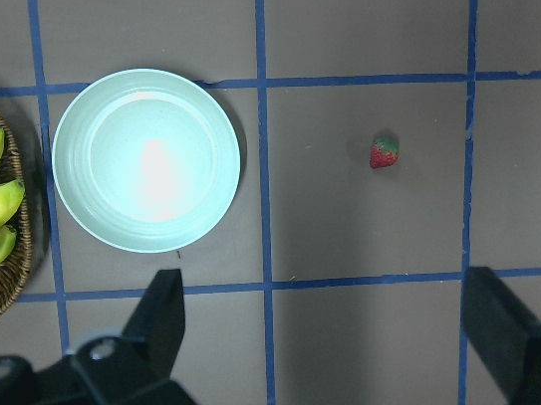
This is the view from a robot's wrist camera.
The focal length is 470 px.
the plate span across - 7.7 inches
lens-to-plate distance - 20.1 inches
